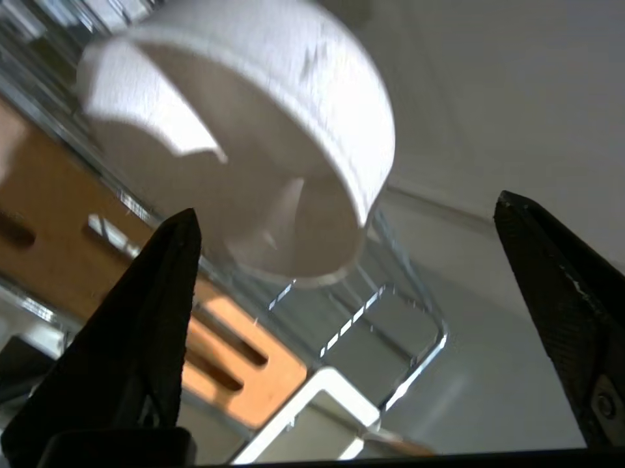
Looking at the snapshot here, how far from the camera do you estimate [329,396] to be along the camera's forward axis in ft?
0.773

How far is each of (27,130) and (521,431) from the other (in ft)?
0.925

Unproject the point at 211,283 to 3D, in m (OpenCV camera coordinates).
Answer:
(-0.043, 0.021, 0.182)

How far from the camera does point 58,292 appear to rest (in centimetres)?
15.4

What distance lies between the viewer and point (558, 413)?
0.239 m

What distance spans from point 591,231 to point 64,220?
0.910ft

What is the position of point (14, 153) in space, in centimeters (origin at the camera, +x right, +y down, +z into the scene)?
(-9.5, -2.6, 13.6)

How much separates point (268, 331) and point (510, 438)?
6.38 inches

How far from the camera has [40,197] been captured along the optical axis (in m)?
0.142

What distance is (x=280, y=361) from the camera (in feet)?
0.679

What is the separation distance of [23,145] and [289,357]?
14.0cm

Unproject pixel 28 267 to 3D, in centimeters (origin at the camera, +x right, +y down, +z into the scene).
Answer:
(-9.8, 1.2, 14.7)

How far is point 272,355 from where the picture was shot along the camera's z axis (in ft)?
0.670

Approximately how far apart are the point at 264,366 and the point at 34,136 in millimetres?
135

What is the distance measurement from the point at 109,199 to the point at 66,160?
1.8 cm

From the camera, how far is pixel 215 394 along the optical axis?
0.199 meters

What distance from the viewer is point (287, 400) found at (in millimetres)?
219

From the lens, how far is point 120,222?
15.6cm
